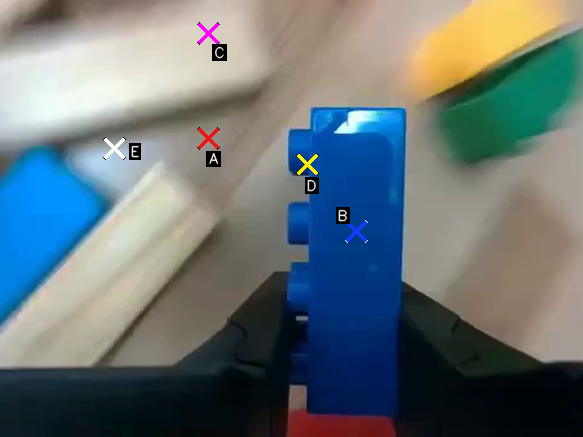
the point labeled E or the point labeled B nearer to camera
The point labeled B, by the look of it.

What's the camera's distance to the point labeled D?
It's roughly 85 mm from the lens.

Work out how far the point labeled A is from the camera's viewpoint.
Somewhere near 130 mm.

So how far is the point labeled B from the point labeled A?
Straight line: 69 mm.

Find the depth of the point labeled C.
I'd estimate 114 mm.

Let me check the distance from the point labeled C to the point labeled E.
My estimate is 45 mm.

